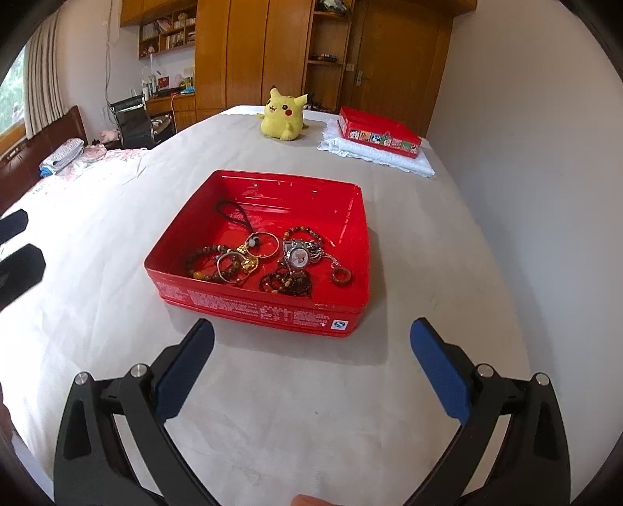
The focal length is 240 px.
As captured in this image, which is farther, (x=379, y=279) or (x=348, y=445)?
(x=379, y=279)

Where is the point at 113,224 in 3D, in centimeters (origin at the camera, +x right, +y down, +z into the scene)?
(-39.0, -6.1, 34.2)

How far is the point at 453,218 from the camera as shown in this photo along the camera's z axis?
47.7 cm

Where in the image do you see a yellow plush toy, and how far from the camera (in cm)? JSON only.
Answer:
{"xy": [282, 117], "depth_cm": 59.0}

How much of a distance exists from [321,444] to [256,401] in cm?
7.8

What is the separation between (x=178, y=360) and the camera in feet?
0.240

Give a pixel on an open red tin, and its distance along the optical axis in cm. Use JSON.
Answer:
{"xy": [269, 311], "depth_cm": 23.4}

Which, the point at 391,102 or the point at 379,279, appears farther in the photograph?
the point at 391,102

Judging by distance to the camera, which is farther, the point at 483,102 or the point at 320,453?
the point at 483,102

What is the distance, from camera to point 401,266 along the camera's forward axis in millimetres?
348

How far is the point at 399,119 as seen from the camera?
2.231 metres

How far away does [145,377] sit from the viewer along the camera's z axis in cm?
5.9

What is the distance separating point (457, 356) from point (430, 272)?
30.3 centimetres

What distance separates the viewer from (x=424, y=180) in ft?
1.966

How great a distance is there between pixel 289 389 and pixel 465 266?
1.164ft

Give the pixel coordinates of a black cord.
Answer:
(234, 214)

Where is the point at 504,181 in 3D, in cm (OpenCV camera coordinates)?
(103.8, -39.7, 94.2)

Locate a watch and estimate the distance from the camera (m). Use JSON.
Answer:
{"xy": [298, 255], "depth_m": 0.295}

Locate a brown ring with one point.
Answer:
[342,277]

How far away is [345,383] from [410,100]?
2771 millimetres

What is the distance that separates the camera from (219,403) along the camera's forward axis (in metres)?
0.191

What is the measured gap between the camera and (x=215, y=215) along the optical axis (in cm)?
38.4
